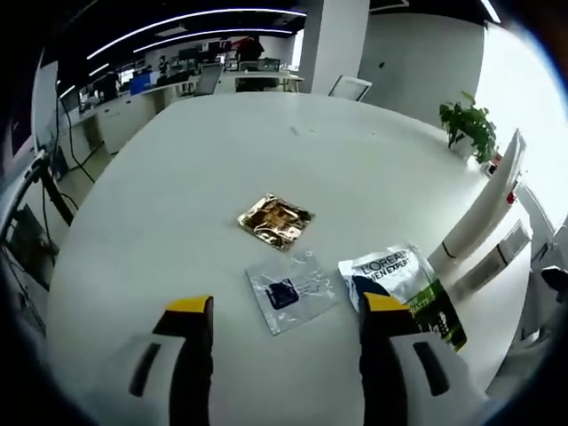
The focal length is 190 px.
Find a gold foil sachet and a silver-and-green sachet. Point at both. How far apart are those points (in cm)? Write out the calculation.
Gold foil sachet: pixel (276, 221), depth ≈ 20.5 cm
Silver-and-green sachet: pixel (400, 284), depth ≈ 15.4 cm
Gap across the image ≈ 14.1 cm
Depth gap = 20.5 − 15.4 = 5.1 cm
Distance = √(gap across the image² + depth gap²) = √(14.1² + 5.1²) = 15.0 cm
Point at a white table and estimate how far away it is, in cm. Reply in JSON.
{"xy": [213, 169], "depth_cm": 26.9}
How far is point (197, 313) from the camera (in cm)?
7.7
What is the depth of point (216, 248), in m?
0.174
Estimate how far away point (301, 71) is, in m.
2.339
